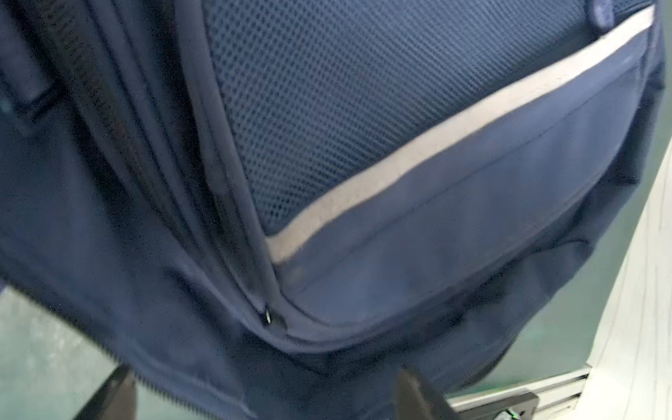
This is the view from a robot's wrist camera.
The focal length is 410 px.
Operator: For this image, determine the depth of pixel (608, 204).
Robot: Seen from the camera, pixel (608, 204) lies at a depth of 26.8 cm.
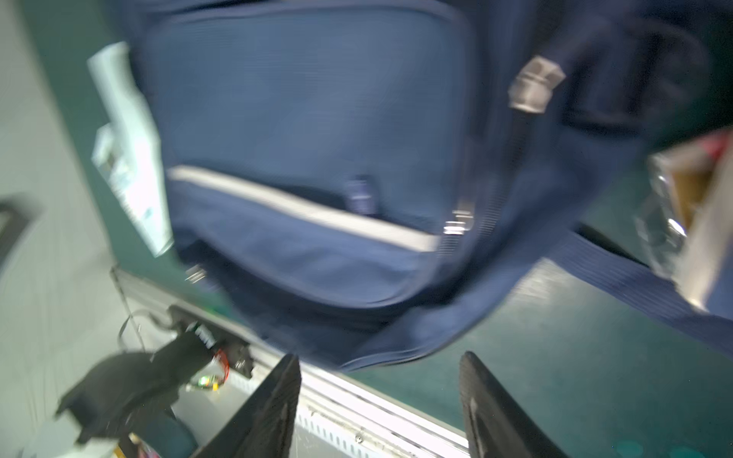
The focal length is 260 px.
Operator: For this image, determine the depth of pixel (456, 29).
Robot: Seen from the camera, pixel (456, 29) lies at a depth of 10.2 cm.
